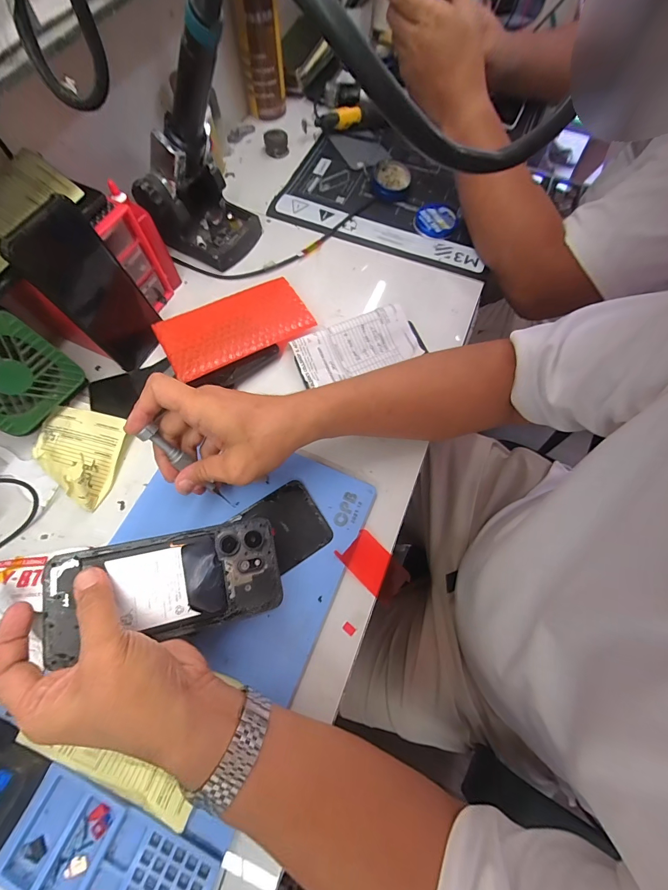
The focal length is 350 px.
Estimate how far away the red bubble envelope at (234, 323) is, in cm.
42.8
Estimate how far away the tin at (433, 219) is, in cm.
52.3
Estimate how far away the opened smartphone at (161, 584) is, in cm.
27.5
